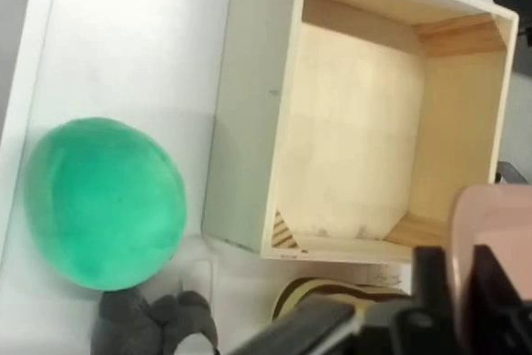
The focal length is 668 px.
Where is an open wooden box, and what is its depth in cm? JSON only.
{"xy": [357, 114], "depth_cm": 37.0}
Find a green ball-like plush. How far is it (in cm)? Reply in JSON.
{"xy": [106, 202], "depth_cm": 24.3}
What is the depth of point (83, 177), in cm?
24.1
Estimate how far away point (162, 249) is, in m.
0.259
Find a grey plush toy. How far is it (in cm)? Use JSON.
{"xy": [145, 343], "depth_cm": 29.1}
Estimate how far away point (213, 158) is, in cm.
32.0
